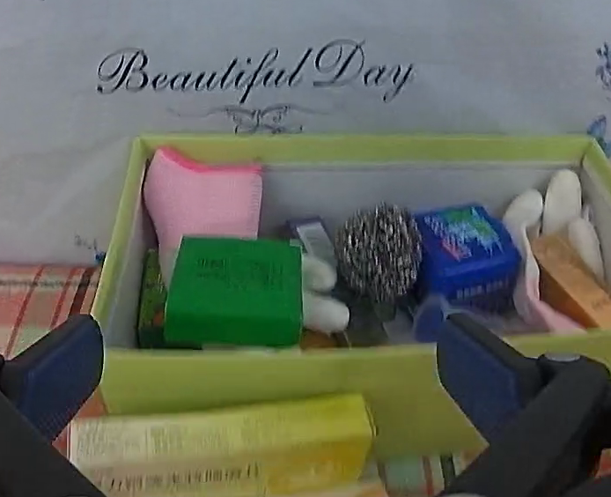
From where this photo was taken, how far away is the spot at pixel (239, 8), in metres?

0.322

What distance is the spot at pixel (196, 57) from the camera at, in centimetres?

33.7

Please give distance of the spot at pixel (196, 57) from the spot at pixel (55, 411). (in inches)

10.3

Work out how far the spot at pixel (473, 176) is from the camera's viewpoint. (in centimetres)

39.1

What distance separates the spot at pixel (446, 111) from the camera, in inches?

14.6

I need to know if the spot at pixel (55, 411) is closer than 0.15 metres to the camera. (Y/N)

Y

